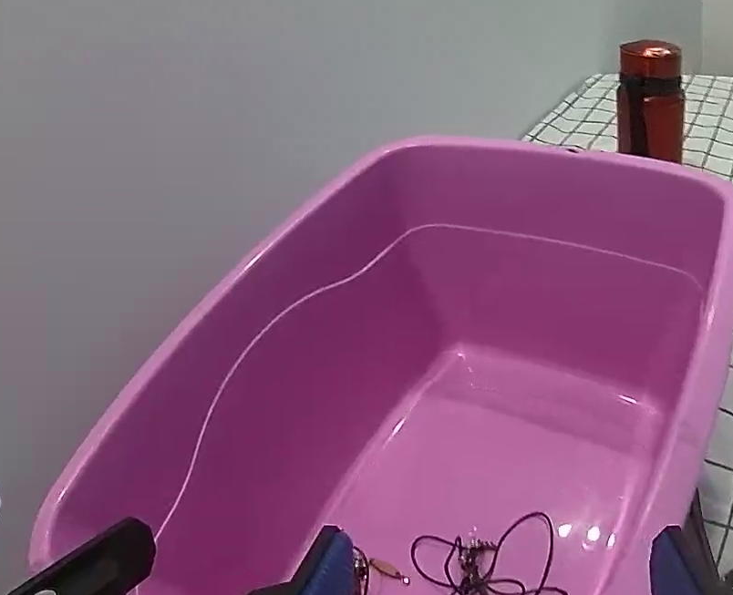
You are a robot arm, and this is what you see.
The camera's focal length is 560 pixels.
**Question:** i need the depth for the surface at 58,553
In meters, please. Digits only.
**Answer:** 0.215

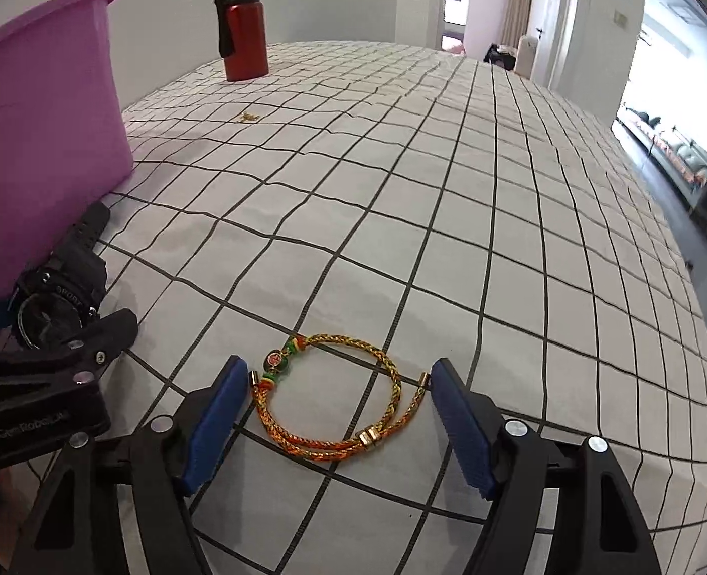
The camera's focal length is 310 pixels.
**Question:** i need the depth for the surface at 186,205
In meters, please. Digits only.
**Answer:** 0.186

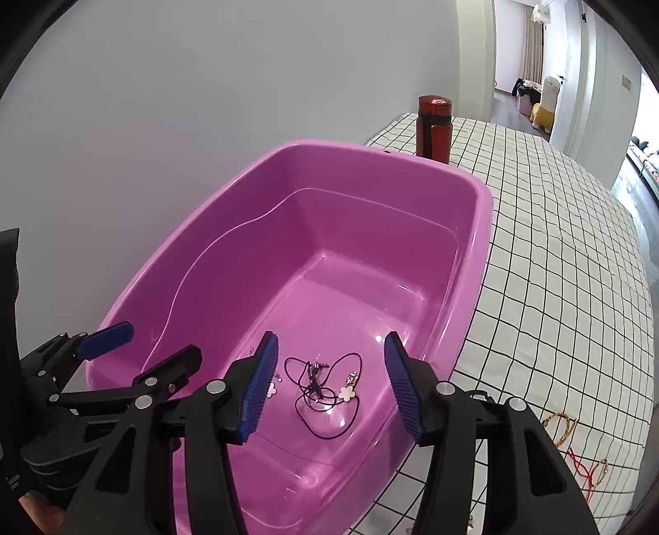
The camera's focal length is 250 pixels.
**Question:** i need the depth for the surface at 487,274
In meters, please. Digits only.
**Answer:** 0.340

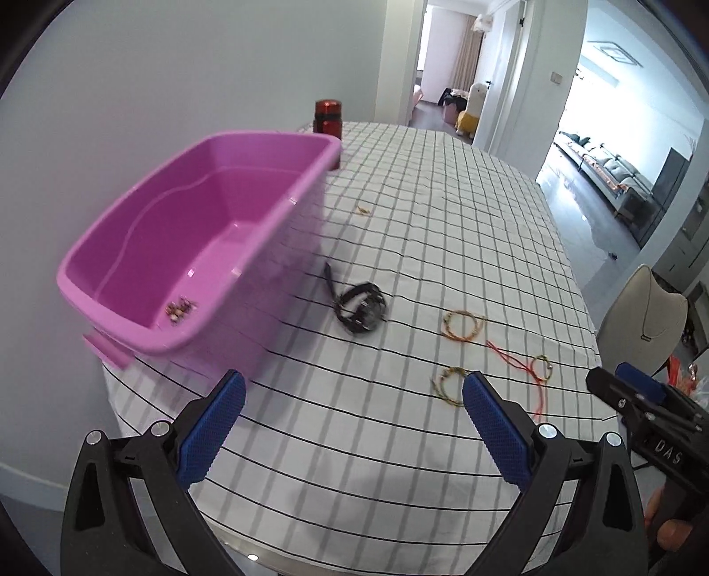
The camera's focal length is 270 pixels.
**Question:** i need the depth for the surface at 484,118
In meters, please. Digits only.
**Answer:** 2.108

